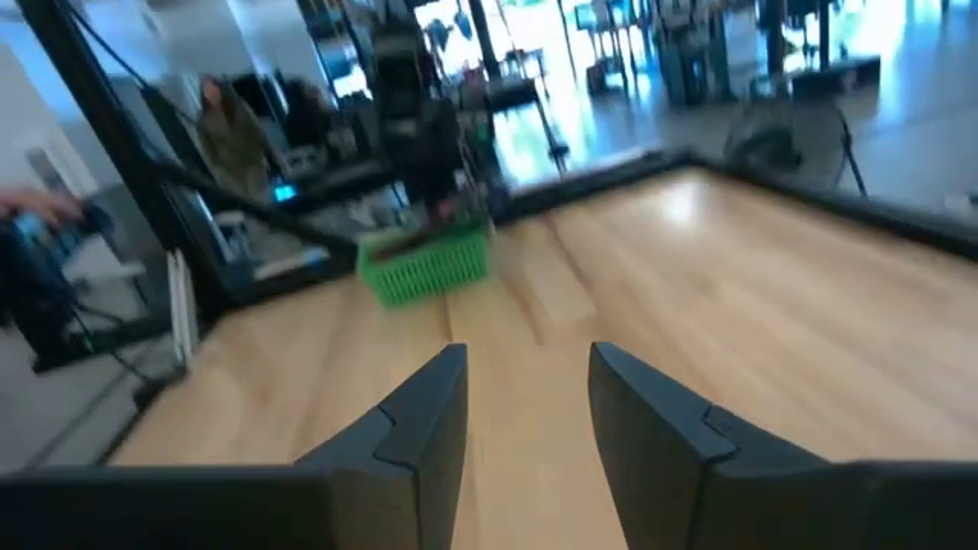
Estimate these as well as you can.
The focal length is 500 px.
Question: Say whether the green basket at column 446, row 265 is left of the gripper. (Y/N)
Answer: Y

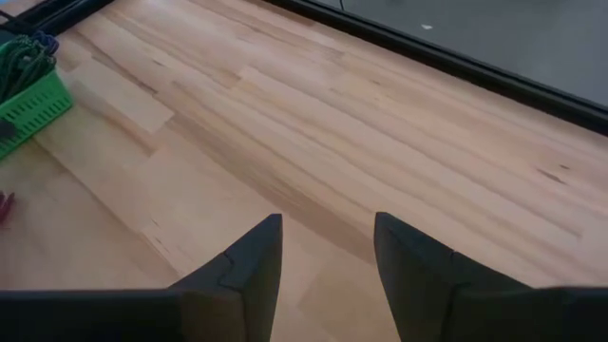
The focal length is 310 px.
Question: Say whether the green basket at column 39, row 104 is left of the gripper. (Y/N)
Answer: Y

